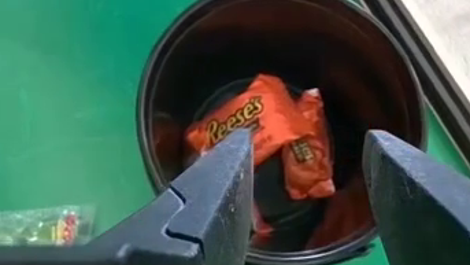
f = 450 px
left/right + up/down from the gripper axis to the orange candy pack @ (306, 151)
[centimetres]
Right by 0.8 cm; down by 10.0 cm.
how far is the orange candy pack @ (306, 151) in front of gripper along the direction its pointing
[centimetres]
17.7 cm.
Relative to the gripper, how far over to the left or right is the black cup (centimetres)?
Left by 1.3 cm.
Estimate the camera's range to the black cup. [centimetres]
28.3 cm.
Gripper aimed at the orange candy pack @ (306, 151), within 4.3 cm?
Nope.
